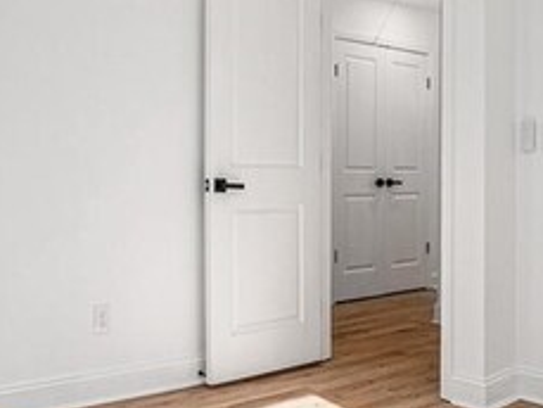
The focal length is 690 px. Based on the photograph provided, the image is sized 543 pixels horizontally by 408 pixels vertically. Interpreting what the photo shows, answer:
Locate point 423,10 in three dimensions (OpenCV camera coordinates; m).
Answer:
(1.31, -1.73, 6.35)

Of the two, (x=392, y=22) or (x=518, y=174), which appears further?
(x=392, y=22)

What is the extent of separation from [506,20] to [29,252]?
230 centimetres

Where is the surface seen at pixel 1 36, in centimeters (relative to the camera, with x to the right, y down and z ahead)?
(-108, -67, 263)

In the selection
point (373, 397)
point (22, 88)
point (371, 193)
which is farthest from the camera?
point (371, 193)

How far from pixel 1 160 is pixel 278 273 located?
1.51 meters

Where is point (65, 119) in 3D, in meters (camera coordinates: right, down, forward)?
(-0.88, -0.36, 2.83)

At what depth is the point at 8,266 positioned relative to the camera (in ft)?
8.82

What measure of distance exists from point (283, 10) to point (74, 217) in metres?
1.51

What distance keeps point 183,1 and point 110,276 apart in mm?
1322

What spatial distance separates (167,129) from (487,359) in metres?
1.72

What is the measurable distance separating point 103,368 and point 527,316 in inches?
74.8

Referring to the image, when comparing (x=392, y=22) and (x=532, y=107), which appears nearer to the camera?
(x=532, y=107)

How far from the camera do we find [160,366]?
125 inches

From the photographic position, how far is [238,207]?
3.36m

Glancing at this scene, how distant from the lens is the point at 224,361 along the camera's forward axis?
3314mm

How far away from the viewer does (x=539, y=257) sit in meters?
3.26

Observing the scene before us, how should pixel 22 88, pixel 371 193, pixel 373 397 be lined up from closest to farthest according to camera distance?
pixel 22 88, pixel 373 397, pixel 371 193

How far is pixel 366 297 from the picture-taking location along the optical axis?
5.82 metres

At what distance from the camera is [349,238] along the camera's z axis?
18.8ft

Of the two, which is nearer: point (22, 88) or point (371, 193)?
point (22, 88)

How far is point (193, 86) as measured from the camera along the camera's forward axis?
3.26 m

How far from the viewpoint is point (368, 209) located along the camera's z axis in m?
5.88
